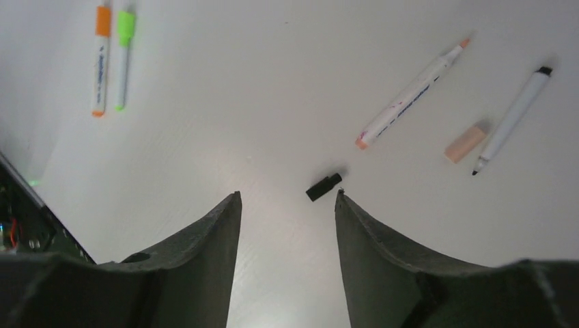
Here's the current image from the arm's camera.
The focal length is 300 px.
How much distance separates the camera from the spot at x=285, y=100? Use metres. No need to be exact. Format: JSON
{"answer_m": 0.27}
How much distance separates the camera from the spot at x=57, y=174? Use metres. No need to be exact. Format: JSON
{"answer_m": 0.41}
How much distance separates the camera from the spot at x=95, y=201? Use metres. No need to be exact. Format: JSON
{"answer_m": 0.39}
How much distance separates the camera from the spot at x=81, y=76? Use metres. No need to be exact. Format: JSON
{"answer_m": 0.36}
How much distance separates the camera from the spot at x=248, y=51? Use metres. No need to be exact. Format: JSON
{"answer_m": 0.28}
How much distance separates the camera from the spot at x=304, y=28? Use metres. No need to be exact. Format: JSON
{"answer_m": 0.26}
